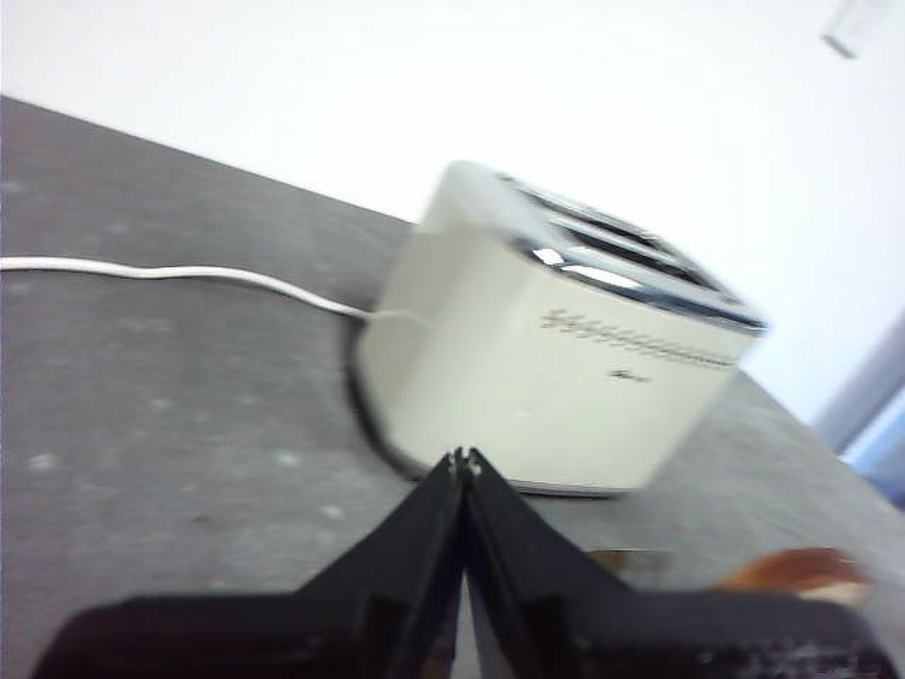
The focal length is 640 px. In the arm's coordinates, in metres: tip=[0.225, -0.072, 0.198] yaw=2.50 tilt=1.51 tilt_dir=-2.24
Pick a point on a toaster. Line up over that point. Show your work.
Toaster: pixel (566, 384)
Spot straight below the gripper: below the picture
Error right in the picture ≈ 0.102 m
Error up in the picture ≈ 0.234 m
Picture right, in the arm's axes = (cos(yaw), sin(yaw)) = (cos(2.50), sin(2.50)) = (-0.801, 0.598)
Picture up, in the arm's axes = (-sin(yaw), cos(yaw)) = (-0.598, -0.801)
Move = error right × picture right + error up × picture up = 0.102 × (-0.801, 0.598) + 0.234 × (-0.598, -0.801) = (-0.222, -0.126) m
New position = tip + move = (0.225, -0.072) + (-0.222, -0.126) = (0.003, -0.198) m
Distance to move = √((-0.222)² + (-0.126)²) = 0.255 m
Lined up already (within 0.02 m)? 0.255 ≥ 0.02, so no
